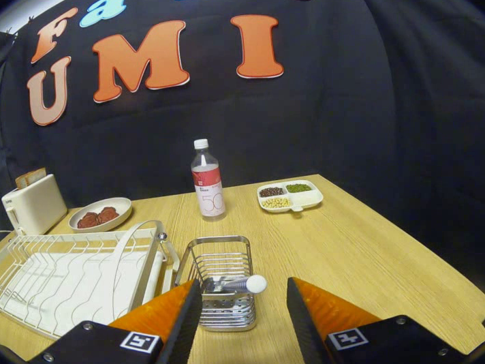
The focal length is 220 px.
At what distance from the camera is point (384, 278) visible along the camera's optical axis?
23.3cm

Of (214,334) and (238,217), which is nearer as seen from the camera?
(214,334)

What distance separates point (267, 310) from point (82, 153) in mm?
803

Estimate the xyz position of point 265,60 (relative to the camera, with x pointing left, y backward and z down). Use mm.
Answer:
(-76, -620, -450)

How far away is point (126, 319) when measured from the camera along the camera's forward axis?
3.13 inches

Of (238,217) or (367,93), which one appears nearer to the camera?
(238,217)

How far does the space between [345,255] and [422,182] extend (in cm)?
61.3

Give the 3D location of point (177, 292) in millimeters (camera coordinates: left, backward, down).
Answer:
(40, -117, 77)

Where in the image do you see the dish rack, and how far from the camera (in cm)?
(65,278), 27.0 cm

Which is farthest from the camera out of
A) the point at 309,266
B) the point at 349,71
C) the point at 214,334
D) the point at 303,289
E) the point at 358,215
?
the point at 349,71

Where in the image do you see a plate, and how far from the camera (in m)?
(112, 206), 0.562 m

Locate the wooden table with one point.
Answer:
[378,263]

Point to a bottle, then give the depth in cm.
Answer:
(207,180), 42.9 cm

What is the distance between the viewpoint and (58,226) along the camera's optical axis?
478 mm

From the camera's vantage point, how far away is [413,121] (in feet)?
1.951

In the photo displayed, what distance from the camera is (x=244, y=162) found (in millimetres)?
730

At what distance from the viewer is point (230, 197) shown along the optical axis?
1.890 ft

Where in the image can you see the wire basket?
[222, 278]

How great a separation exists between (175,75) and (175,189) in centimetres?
43.5

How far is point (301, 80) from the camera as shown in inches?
25.67

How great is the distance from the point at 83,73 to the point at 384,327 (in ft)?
3.123

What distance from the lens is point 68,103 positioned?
578 mm
